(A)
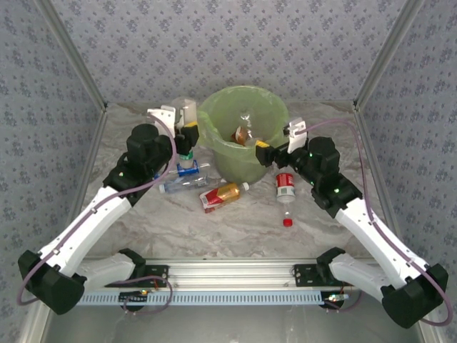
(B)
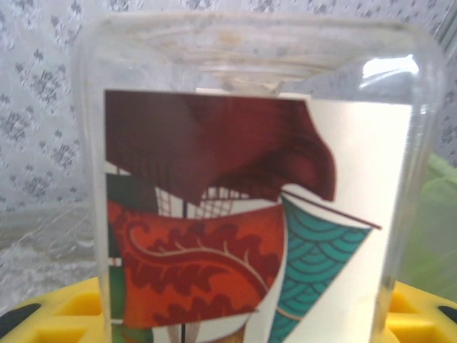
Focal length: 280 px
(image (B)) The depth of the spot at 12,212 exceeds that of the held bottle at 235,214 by 0.456 m.
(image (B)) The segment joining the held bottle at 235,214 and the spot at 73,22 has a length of 0.458 m.
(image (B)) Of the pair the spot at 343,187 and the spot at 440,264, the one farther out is the spot at 440,264.
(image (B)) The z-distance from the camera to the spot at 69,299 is 0.064 m.
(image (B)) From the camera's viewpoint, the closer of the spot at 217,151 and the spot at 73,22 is the spot at 217,151.
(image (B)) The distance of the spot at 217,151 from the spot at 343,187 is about 0.024 m.
